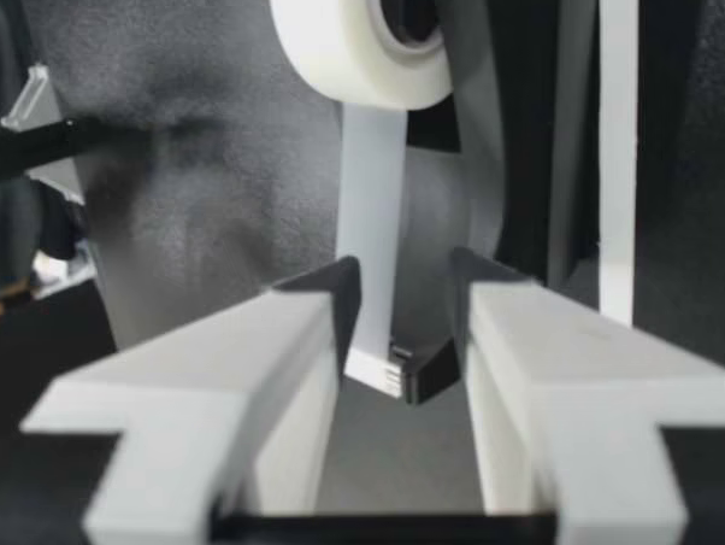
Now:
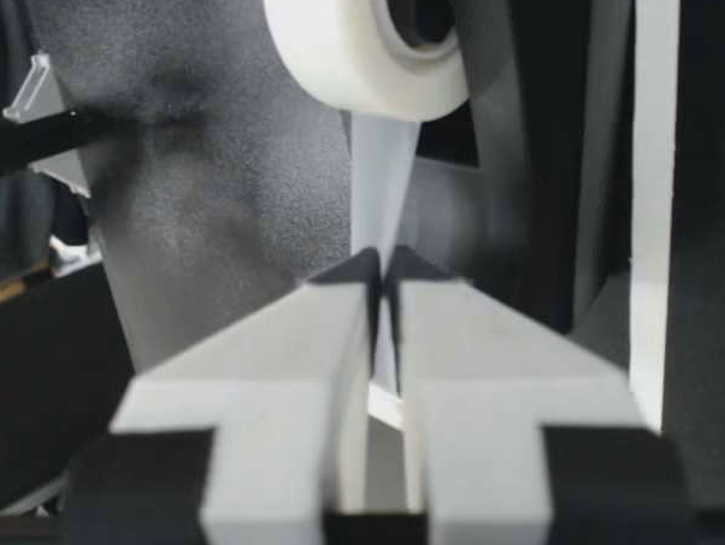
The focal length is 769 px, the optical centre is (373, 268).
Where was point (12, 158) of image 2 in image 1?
[11, 165]
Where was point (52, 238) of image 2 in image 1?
[37, 253]
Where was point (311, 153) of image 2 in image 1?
[303, 155]
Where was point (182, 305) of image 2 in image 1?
[174, 307]
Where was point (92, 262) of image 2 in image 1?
[73, 283]
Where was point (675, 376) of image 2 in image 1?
hidden
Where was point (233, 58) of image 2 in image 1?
[229, 66]
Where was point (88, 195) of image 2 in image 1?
[82, 203]
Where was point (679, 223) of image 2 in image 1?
[642, 209]
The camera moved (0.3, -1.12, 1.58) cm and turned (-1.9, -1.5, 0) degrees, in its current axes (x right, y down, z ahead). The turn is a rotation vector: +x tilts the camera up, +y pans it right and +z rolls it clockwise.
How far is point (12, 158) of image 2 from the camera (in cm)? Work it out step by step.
In image 1: (11, 165)
Lens distortion: small
Without the rotation = (11, 165) rotated by (1.9, 1.5, 0) degrees = (34, 140)
Shift in x = 34 - 12 = 22 px
Pixels from centre = 34 - 373 = -339 px
Depth = (focal length × move right - pixels from centre × move ahead) / shift = (769 × 0.3 - (-339) × 1.58) / 22 = (230.7 - (-535.62)) / 22 = 766.32 / 22 = 34.8 cm
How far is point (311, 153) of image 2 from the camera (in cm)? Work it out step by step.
In image 1: (303, 155)
Lens distortion: small
Without the rotation = (303, 155) rotated by (1.9, 1.5, 0) degrees = (323, 129)
Shift in y = 129 - 153 = -24 px
Pixels from centre = 129 - 268 = -139 px
Depth = (focal length × move down - pixels from centre × move ahead) / shift = (769 × (-1.12) - (-139) × 1.58) / (-24) = (-861.28 - (-219.62)) / (-24) = -641.66 / (-24) = 26.7 cm
